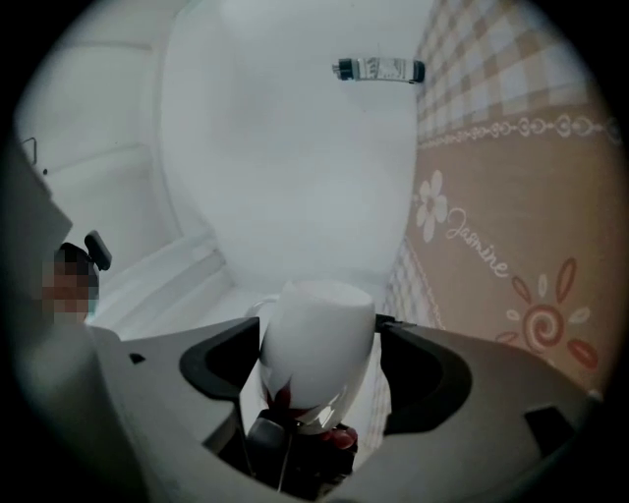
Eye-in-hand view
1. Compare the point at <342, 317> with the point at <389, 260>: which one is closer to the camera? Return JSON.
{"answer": "point at <342, 317>"}
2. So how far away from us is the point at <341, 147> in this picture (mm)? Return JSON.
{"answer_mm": 459}
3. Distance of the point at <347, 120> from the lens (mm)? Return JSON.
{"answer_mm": 405}
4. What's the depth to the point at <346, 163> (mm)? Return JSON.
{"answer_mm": 480}
